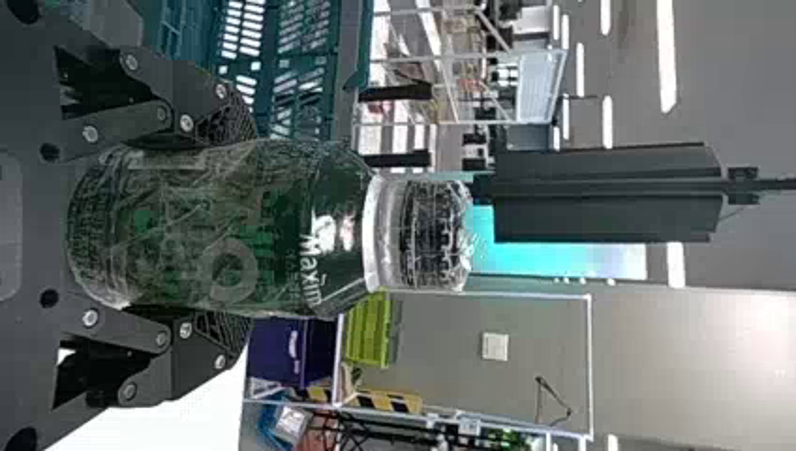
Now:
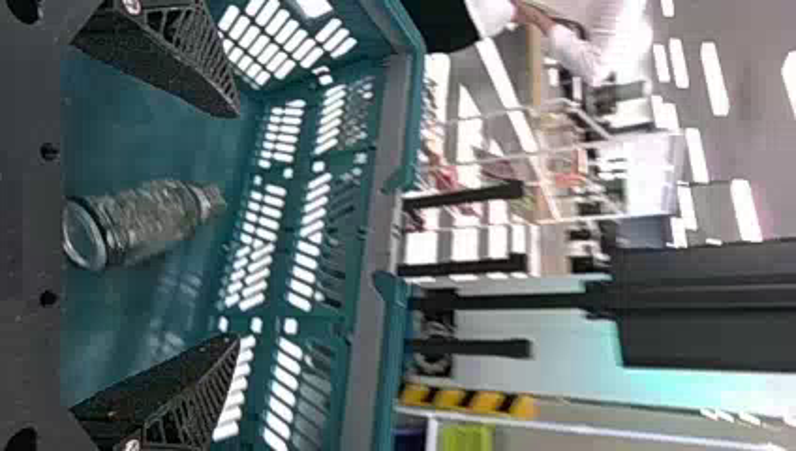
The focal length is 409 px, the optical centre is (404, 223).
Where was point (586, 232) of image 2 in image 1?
[479, 136]
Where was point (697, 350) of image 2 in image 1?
[549, 228]
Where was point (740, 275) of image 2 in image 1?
[586, 173]
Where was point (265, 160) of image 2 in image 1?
[232, 51]
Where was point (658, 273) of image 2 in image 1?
[531, 170]
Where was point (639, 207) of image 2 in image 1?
[525, 116]
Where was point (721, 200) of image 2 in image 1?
[592, 114]
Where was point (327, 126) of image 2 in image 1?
[293, 28]
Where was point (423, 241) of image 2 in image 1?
hidden
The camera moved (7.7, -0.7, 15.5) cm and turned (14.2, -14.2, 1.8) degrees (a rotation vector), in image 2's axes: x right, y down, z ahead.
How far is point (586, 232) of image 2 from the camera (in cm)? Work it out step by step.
Match in image 1: (479, 136)
Lens distortion: small
With the camera's turn undone = (479, 136) rotated by (-14.2, 14.2, -1.8) degrees = (587, 232)
Shift in x = 587 - 586 = 1 px, too small to triangulate
Depth by eye ≈ 768.8 cm
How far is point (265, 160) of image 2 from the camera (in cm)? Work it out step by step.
Match in image 1: (232, 51)
Lens distortion: small
With the camera's turn undone = (232, 51) rotated by (-14.2, 14.2, -1.8) degrees = (346, 172)
Shift in x = 346 - 265 = 81 px
Pixels from centre = 346 - 404 = -58 px
Depth = (focal length × move right - pixels from centre × move ahead) / shift = (409 × 7.7 - (-58) × 15.5) / 81 = (3149.3 - (-899)) / 81 = 4048.3 / 81 = 50.0 cm
